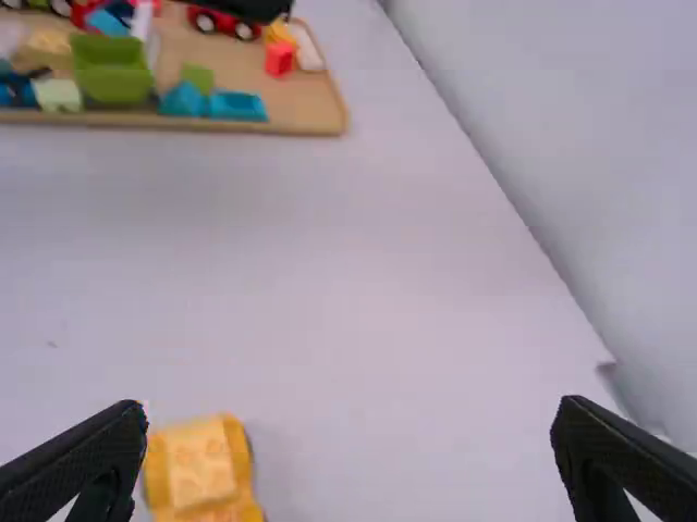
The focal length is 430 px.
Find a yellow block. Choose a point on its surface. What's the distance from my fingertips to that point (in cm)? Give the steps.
Where the fingertips would meet: at (352, 422), depth ≈ 9.5 cm
Yellow block: at (197, 467), depth ≈ 22.4 cm
Ahead = object depth - fingertip depth = 22.4 - 9.5 = 12.9 cm
Right of the fingertips ≈ -8.1 cm
Down from the fingertips ≈ 7.2 cm
Straight-line distance = √(ahead² + right² + down²) = √(12.9² + (-8.1)² + 7.2²) = 16.8 cm
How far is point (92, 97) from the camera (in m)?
0.396
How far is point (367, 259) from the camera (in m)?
0.399
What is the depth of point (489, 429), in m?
0.328
